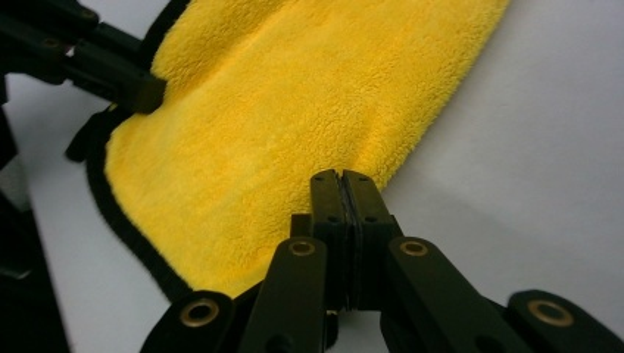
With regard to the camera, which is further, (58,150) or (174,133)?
(58,150)

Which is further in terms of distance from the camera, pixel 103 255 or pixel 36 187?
pixel 36 187

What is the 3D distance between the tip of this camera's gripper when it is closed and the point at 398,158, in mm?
25

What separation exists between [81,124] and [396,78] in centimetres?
21.2

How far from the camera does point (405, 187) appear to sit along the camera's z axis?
0.12 meters

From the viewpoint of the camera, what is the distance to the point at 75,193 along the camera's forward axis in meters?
0.19

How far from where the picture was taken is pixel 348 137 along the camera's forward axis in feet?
0.37

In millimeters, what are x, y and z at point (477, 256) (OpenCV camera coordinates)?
(55, 26, 105)

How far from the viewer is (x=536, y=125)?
117 mm

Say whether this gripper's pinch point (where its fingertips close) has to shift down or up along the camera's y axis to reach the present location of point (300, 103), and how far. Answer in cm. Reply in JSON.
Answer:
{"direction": "up", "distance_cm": 3.7}

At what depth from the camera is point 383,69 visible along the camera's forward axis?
5.23 inches

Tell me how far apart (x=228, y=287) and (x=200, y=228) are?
0.092 ft

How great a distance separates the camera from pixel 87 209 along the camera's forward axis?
0.583 ft

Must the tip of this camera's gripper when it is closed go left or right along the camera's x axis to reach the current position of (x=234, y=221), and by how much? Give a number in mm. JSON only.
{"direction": "left", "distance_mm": 36}

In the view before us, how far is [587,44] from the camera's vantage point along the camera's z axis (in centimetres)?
12.4

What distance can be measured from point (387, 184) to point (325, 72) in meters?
0.06

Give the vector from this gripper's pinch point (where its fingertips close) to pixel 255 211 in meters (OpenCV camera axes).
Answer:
(-0.028, 0.005, -0.002)

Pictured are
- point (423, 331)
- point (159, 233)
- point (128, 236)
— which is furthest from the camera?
point (128, 236)

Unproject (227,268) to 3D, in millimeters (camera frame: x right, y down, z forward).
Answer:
(-27, 30, 104)

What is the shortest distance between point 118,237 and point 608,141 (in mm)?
207

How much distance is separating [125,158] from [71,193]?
51 millimetres

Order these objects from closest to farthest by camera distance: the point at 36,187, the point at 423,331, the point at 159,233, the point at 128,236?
the point at 423,331 → the point at 159,233 → the point at 128,236 → the point at 36,187

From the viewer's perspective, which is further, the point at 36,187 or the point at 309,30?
the point at 36,187

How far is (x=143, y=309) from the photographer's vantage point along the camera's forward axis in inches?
5.36

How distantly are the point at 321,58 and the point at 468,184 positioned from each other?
0.272 ft

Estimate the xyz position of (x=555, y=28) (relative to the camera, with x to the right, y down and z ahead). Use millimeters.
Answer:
(102, -61, 132)

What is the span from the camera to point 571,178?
106 mm
